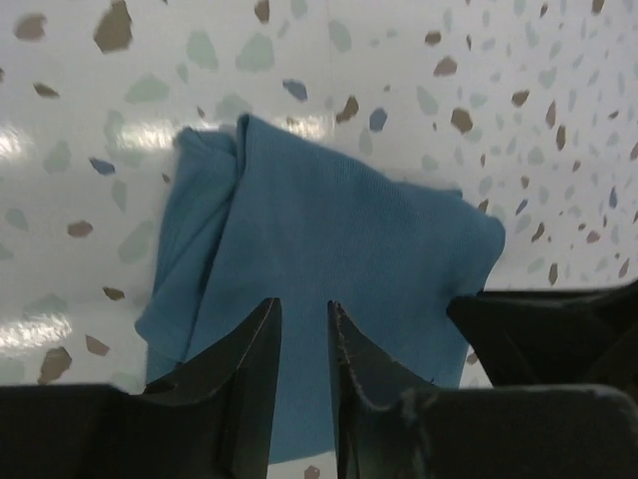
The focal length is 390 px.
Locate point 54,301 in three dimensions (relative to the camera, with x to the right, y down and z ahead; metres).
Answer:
(-0.127, 0.030, 0.187)

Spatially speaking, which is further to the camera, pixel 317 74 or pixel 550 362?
pixel 317 74

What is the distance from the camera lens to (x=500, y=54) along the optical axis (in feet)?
0.924

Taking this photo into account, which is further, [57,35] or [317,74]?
[317,74]

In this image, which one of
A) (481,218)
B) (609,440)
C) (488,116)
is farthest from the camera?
(488,116)

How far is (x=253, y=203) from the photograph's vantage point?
0.205m

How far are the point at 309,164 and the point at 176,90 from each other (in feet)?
0.252

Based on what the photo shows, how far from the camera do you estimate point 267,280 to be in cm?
21.7

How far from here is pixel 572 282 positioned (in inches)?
14.25

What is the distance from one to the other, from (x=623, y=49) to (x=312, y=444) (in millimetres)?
417

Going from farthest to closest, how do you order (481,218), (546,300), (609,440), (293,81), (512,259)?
(512,259)
(481,218)
(293,81)
(546,300)
(609,440)

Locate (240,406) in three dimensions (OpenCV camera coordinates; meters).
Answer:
(-0.016, 0.034, 0.080)

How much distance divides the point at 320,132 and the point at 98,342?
16.4 cm

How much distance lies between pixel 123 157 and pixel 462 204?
201 millimetres

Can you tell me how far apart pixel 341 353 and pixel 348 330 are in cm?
1.5

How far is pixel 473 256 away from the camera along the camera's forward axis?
0.257m

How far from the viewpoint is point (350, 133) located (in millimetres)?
240

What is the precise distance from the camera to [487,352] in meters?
0.203

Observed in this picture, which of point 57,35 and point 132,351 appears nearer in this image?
point 57,35

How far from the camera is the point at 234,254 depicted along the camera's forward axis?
20.5 cm

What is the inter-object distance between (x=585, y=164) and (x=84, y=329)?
0.402 metres

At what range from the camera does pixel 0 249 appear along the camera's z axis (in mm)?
175

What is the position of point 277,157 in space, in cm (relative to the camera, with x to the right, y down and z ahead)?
(-2.2, -4.4, 20.9)
